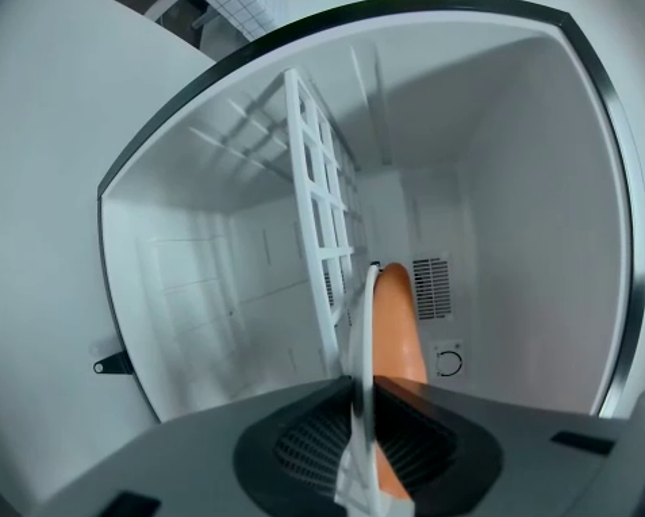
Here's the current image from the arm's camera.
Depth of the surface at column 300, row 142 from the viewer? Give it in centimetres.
It's about 9.7 centimetres away.
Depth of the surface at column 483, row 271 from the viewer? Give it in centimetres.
It's about 20.5 centimetres away.
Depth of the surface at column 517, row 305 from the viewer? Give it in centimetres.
It's about 13.3 centimetres away.
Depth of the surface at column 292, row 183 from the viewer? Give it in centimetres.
It's about 27.5 centimetres away.
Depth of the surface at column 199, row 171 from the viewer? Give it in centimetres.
It's about 19.4 centimetres away.
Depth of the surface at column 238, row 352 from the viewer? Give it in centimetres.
It's about 33.6 centimetres away.
